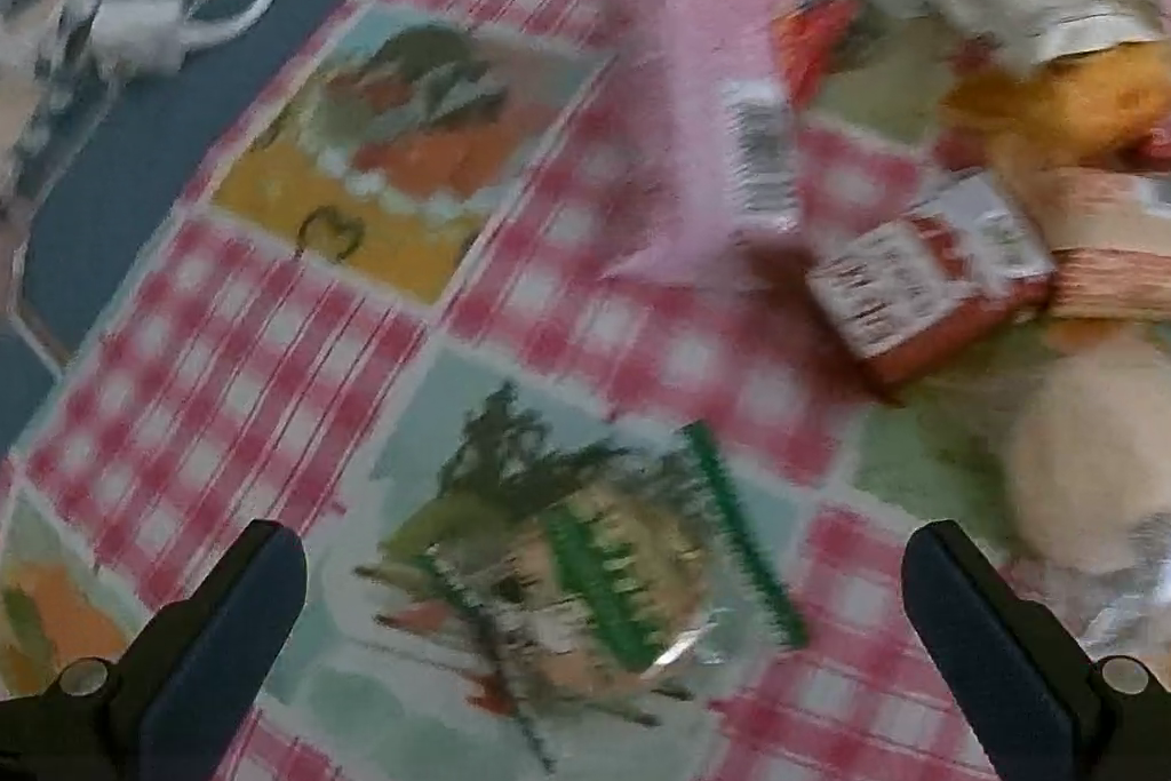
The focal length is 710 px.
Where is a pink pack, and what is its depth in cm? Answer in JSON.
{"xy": [702, 109], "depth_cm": 18.7}
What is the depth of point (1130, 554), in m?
0.123
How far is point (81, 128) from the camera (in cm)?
27.5
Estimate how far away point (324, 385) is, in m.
0.206
